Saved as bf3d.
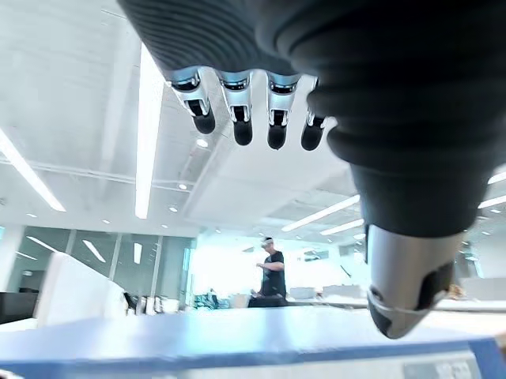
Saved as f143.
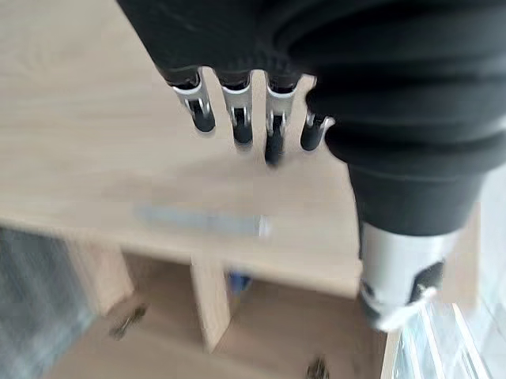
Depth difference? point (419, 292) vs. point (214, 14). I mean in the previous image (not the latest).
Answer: 0.022 m.
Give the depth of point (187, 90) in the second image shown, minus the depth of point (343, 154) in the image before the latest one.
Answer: 0.051 m.
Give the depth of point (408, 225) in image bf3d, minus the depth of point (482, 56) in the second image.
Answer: 0.034 m.
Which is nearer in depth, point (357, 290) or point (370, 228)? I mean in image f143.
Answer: Point (370, 228).
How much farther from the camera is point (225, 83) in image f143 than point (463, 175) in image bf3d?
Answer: 0.063 m.
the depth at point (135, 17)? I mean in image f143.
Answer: 0.070 m.
